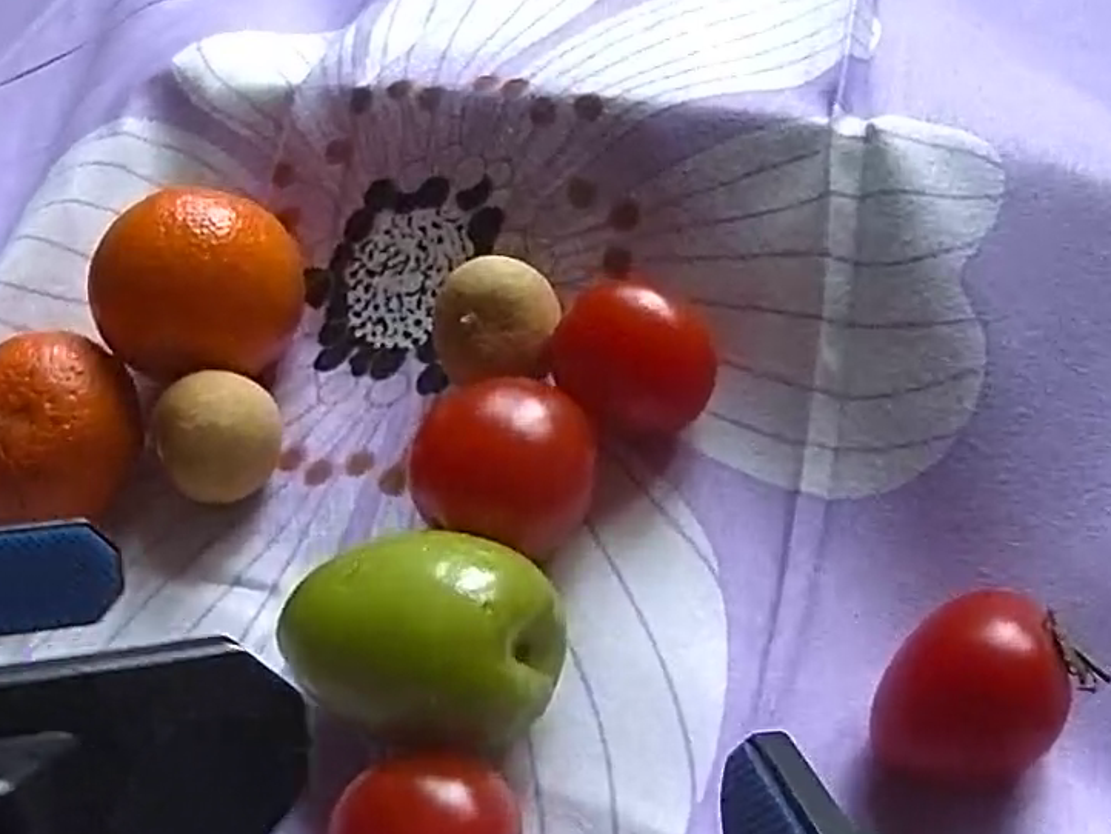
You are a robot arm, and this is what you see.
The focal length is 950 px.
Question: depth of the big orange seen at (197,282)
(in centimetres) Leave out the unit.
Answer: 18.1

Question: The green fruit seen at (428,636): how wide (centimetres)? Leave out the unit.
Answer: 4.3

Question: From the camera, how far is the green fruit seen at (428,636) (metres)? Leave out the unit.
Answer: 0.130

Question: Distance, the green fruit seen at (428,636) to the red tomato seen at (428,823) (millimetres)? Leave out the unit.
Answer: 26

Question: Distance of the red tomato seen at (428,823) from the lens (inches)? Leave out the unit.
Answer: 4.9

